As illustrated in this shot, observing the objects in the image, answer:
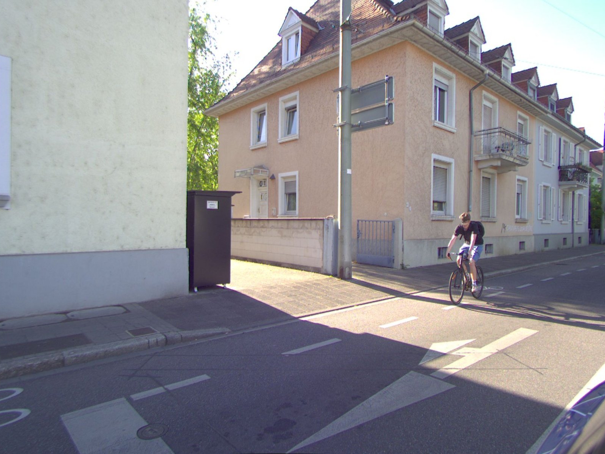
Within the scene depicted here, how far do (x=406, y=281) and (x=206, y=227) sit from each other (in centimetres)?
539

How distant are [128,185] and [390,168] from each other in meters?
8.80

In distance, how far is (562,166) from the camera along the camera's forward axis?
955 inches

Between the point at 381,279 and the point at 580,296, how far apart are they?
419 cm

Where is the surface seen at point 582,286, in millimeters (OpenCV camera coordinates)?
(6931, 1414, 9759)

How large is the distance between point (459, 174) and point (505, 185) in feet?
15.2

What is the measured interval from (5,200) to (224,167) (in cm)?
1546

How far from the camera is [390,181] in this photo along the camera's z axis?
41.8 feet

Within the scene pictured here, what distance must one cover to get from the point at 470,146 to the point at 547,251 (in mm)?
8681

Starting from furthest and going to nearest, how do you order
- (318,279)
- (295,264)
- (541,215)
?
1. (541,215)
2. (295,264)
3. (318,279)

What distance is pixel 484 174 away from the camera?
1663 centimetres

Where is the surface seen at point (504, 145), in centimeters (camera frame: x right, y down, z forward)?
(798, -312, 1534)

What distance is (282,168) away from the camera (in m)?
16.7

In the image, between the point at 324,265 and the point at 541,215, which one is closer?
the point at 324,265

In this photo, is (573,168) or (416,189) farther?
(573,168)

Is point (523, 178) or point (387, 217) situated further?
point (523, 178)

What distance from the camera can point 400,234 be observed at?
40.0 ft

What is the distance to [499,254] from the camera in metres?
17.3

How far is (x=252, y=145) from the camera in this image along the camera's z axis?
18.3 meters

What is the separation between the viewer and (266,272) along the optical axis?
32.6 ft

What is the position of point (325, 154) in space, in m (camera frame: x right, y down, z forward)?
(0.89, -2.75, 14.85)

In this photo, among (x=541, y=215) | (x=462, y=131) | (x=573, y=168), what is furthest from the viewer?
(x=573, y=168)

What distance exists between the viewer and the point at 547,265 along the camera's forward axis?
1494 centimetres
